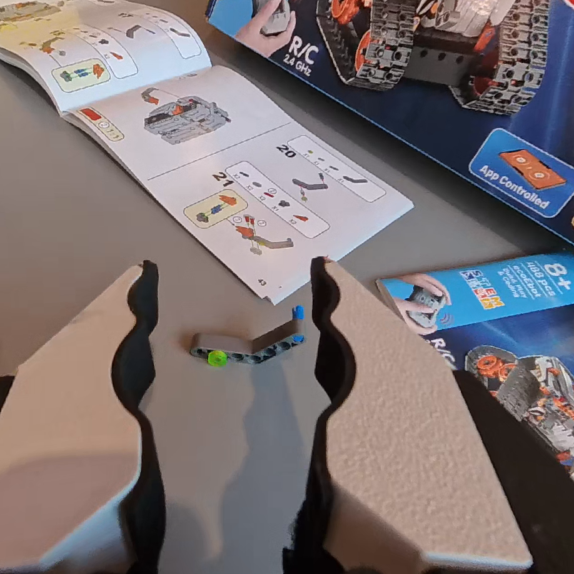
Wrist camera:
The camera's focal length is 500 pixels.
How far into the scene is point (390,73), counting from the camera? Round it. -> ~0.31 meters
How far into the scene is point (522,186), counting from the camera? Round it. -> ~0.29 meters
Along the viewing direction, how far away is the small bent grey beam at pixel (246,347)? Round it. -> ~0.21 meters
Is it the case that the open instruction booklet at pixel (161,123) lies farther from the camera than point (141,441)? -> yes
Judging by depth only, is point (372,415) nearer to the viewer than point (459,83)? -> yes
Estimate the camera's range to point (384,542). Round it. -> ~0.07 meters
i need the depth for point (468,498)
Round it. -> ~0.07 meters
